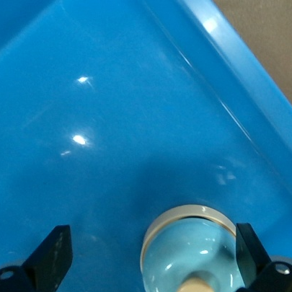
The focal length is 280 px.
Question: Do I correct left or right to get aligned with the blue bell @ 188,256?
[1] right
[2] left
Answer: 1

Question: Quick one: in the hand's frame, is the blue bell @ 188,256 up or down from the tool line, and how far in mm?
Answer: 7 mm down

